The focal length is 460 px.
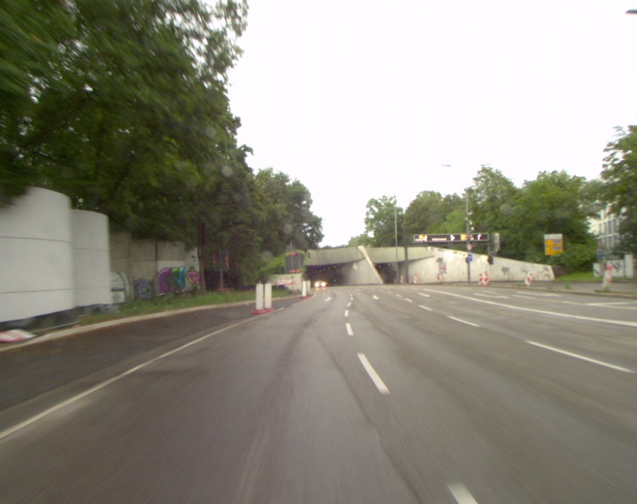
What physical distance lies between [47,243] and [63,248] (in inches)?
33.3

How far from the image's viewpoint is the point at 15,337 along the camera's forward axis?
37.3 feet

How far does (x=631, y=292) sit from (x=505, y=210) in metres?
49.1

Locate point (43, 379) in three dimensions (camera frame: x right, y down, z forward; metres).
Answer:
(-4.68, 2.17, 7.55)

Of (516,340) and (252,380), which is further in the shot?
(516,340)

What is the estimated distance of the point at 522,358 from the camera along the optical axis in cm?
837

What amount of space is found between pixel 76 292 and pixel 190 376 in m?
11.8

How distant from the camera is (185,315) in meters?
19.5

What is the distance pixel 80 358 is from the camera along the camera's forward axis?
9.66 meters

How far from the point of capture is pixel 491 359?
8351 mm

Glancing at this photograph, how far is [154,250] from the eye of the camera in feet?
100

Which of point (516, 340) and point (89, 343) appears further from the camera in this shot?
point (89, 343)

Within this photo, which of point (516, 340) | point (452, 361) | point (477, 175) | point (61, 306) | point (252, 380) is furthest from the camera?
point (477, 175)

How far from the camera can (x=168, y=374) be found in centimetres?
795

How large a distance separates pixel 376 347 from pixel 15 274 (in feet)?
32.8

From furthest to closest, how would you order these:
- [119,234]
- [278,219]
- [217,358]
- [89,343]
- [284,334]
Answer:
[278,219] → [119,234] → [284,334] → [89,343] → [217,358]

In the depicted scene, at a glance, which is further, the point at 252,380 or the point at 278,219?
the point at 278,219

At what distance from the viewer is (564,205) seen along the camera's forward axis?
199 ft

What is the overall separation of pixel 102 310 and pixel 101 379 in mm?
11436

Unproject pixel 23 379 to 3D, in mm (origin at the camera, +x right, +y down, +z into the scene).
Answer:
(-5035, 2172, 7549)

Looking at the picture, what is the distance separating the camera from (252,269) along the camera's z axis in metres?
51.1

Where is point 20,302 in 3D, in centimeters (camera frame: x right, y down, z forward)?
(-828, 143, 1247)

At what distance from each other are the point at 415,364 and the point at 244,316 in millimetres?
11607
